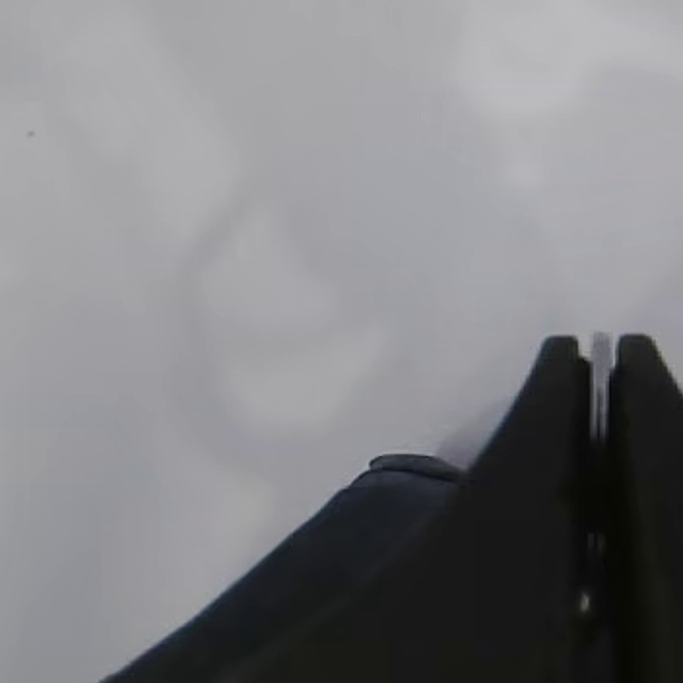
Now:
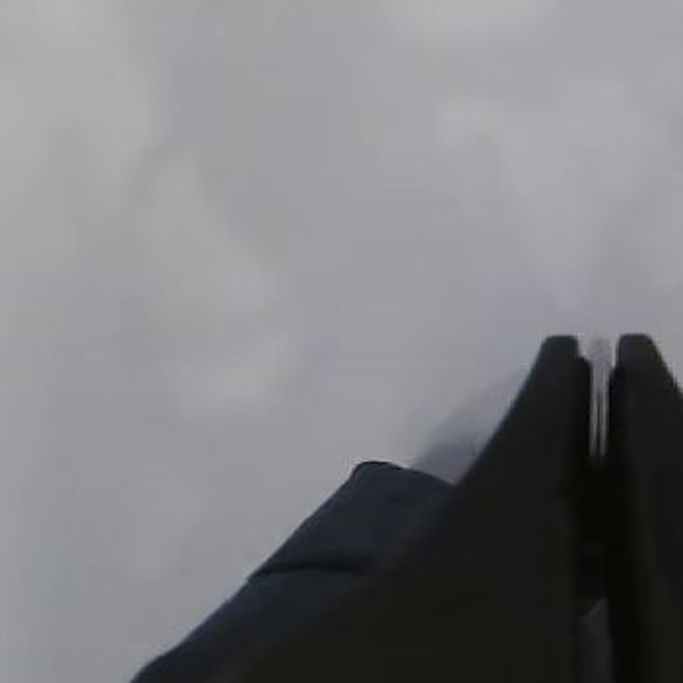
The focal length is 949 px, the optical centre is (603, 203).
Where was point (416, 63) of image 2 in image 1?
[445, 177]
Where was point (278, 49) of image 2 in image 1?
[321, 147]
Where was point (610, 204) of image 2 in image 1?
[599, 314]
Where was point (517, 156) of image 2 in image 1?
[524, 264]
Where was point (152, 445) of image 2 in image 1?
[142, 478]
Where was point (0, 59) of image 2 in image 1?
[44, 113]
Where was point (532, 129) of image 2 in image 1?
[539, 244]
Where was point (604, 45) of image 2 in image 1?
[607, 187]
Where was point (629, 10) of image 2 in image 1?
[631, 164]
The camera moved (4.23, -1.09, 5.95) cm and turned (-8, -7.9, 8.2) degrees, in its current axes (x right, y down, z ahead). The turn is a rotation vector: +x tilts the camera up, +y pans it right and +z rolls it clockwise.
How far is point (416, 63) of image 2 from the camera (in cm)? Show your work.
Match in image 1: (445, 177)
Lens distortion: small
Corrected for the turn = (445, 177) rotated by (8, 7.9, -8.2) degrees = (564, 58)
Parallax in x = 564 - 416 = 148 px
Pixels from centre = 564 - 603 = -39 px
Depth = (focal length × move right - pixels from centre × move ahead) / parallax = (949 × 4.23 - (-39) × 5.95) / 148 = (4014.27 - (-232.05)) / 148 = 4246.32 / 148 = 28.7 cm
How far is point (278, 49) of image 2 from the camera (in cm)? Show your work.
Match in image 1: (321, 147)
Lens distortion: small
Corrected for the turn = (321, 147) rotated by (8, 7.9, -8.2) degrees = (441, 47)
Parallax in x = 441 - 278 = 163 px
Pixels from centre = 441 - 603 = -162 px
Depth = (focal length × move right - pixels from centre × move ahead) / parallax = (949 × 4.23 - (-162) × 5.95) / 163 = (4014.27 - (-963.9)) / 163 = 4978.17 / 163 = 30.5 cm
